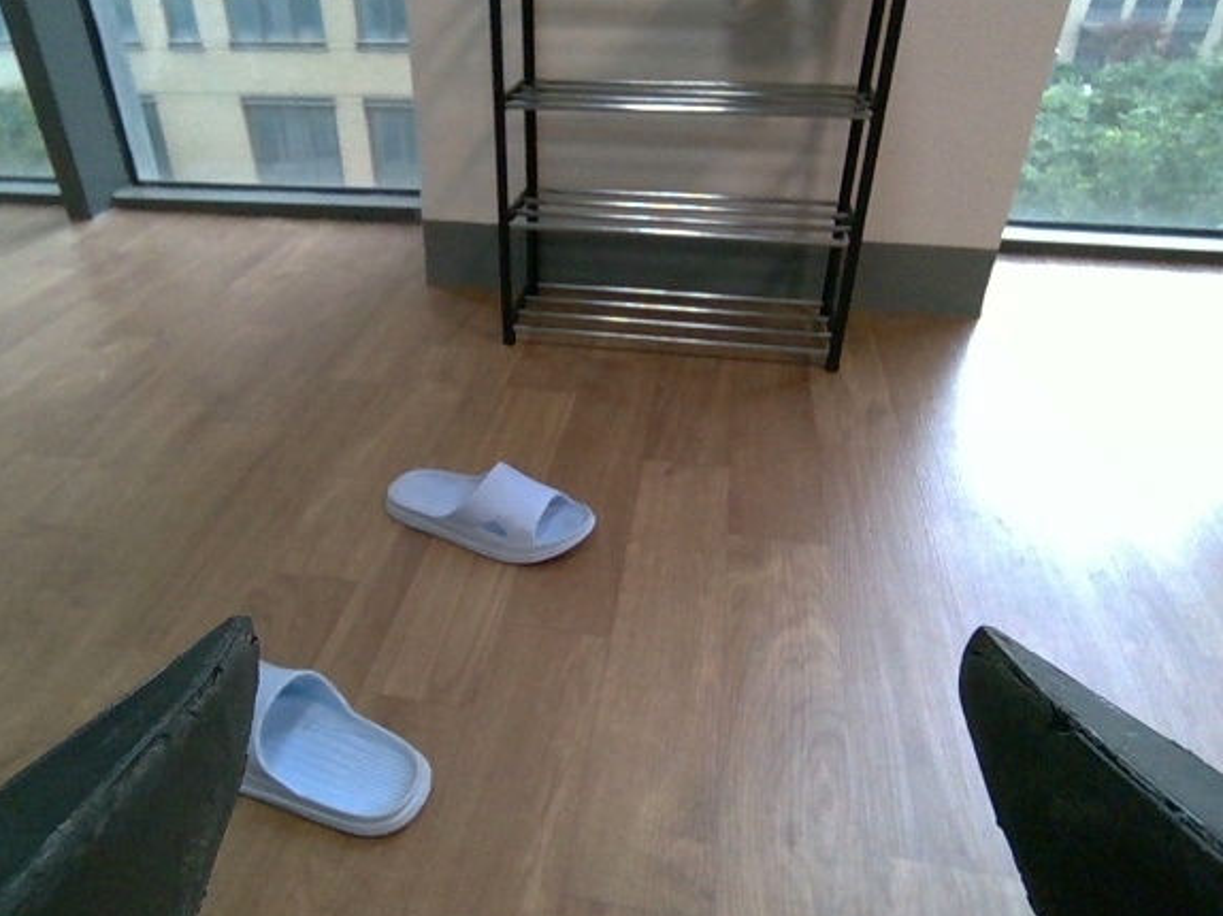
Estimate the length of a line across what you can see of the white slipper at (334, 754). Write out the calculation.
True size ~ 9.3 cm
Edges: (311, 819), (351, 709)
Apparent size = sqrt((351 - 311)**2 + (819 - 709)**2) = 117 px
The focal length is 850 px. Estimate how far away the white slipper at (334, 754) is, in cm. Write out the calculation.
Distance = focal length * true size / apparent size = 850 * 9.3 / 117 = 67.6 cm
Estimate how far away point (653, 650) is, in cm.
80.5
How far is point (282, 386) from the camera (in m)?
1.25
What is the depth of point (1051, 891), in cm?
8.3
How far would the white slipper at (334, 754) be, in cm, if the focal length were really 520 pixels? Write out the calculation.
Distance = focal length * true size / apparent size = 520 * 9.3 / 117 = 41.3 cm
